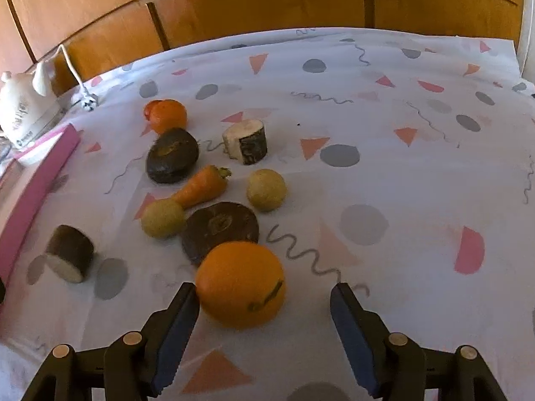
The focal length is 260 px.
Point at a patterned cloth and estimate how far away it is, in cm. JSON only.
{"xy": [437, 192], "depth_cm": 15.1}
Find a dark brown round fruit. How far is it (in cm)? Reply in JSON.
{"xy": [221, 222], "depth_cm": 13.7}
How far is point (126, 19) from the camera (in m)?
0.343
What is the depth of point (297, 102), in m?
0.245
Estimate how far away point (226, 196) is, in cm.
17.9
